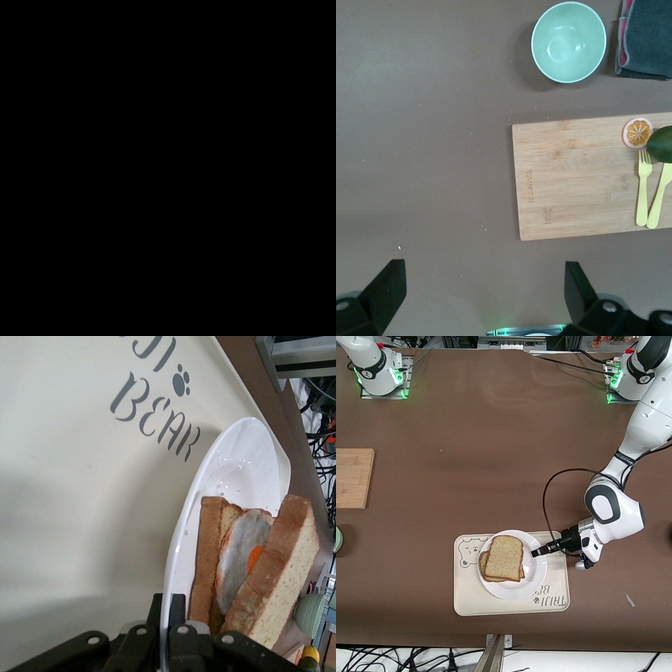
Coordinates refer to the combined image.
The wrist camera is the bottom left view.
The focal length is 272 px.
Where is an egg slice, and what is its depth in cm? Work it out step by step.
Pixel: (243, 557)
Edge pixels: (216, 593), (260, 510)
Span in the image = sqrt((260 - 216)**2 + (593 - 510)**2) = 94 px
Actual span ~ 6.8 cm
Depth = focal length * actual span / span in the image = 272 * 6.8 / 94 = 19.7 cm
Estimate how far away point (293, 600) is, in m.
0.20
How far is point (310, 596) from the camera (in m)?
0.71
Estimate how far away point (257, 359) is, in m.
0.28
